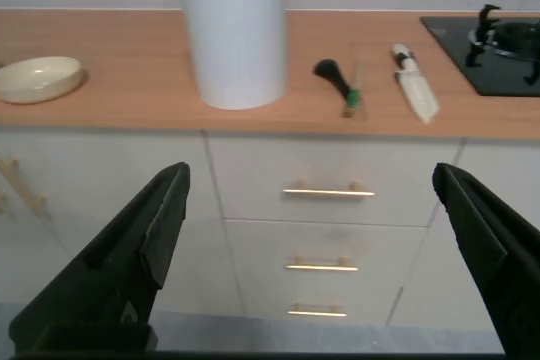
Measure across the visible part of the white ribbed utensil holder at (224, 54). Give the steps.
Real size ≈ 12.9 cm
Edge pixels: (191, 55), (286, 53)
Size in the image = √((286 − 191)² + (55 − 53)²) = 95 px
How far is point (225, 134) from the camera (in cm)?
46.2
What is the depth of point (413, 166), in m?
0.48
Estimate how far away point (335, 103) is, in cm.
47.9
